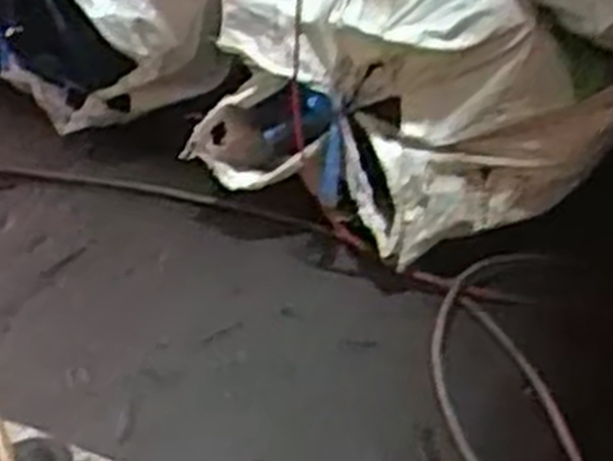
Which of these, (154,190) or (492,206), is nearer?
(492,206)

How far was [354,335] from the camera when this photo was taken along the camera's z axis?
0.97 m

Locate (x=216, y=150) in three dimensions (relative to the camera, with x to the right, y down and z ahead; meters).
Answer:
(-0.091, -0.081, 1.081)

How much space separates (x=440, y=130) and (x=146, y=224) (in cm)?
35.0

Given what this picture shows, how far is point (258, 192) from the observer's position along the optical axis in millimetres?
1089

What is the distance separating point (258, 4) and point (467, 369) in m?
0.39

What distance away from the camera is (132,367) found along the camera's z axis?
0.96 metres

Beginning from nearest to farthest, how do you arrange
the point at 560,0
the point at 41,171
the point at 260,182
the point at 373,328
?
the point at 560,0 < the point at 373,328 < the point at 260,182 < the point at 41,171

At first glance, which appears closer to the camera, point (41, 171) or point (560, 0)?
point (560, 0)

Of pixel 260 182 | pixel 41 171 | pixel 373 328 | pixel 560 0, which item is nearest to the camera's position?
pixel 560 0

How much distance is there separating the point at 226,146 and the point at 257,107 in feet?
0.23

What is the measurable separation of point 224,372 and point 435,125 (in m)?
0.29

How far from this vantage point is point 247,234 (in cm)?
110.4

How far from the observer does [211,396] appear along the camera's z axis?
925 millimetres

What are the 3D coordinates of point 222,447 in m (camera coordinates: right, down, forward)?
(-0.068, 0.177, 0.881)

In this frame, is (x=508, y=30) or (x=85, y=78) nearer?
(x=508, y=30)

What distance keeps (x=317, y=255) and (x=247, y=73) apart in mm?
190

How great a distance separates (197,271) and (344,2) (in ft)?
1.00

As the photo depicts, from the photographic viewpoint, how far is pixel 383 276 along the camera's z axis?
1008 mm

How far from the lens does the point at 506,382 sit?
98.4cm

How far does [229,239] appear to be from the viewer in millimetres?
1096

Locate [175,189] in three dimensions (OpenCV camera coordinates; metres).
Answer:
(-0.141, -0.045, 1.159)

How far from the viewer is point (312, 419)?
0.90 metres
